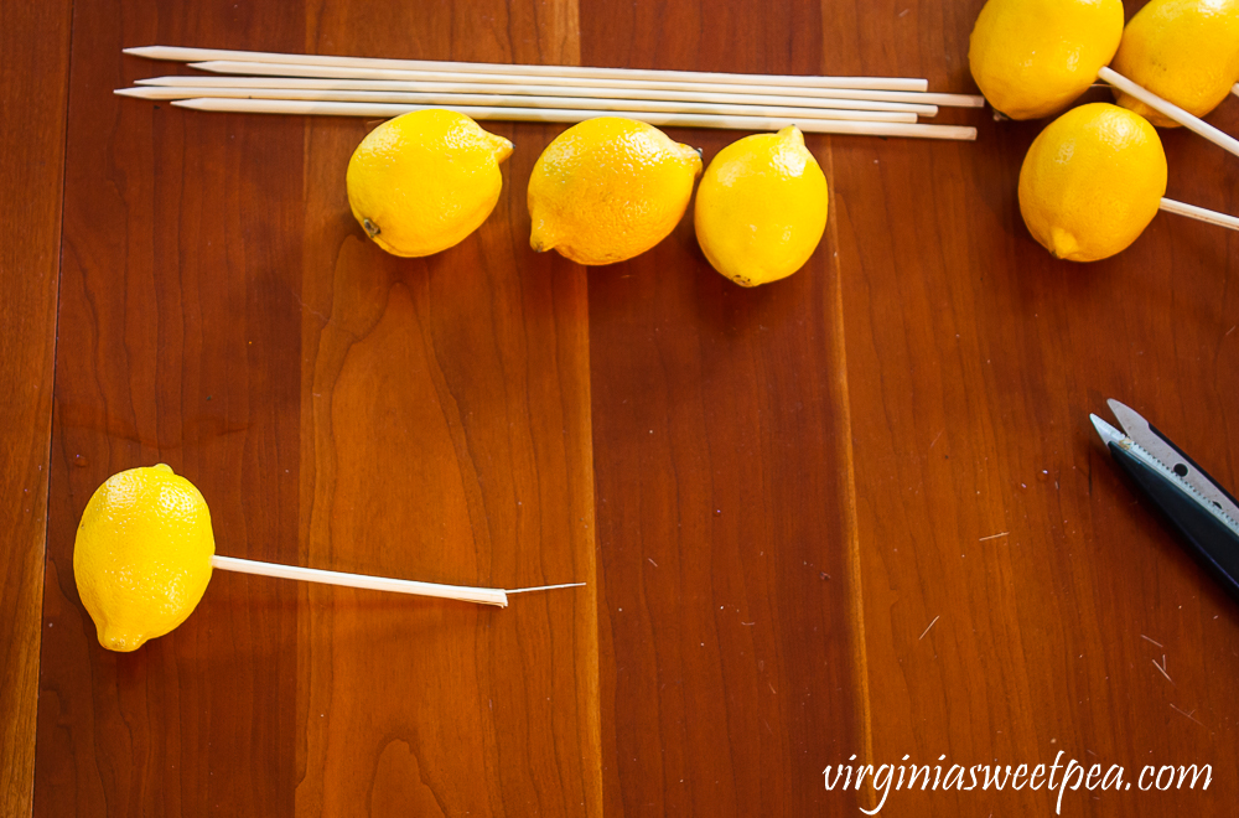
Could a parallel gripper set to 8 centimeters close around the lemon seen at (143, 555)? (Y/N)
Y.
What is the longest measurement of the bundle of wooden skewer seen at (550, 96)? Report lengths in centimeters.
Roughly 35.2 centimeters at its longest.
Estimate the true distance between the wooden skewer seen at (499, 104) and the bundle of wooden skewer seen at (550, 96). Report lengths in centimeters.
Looks like 2.1 centimeters.
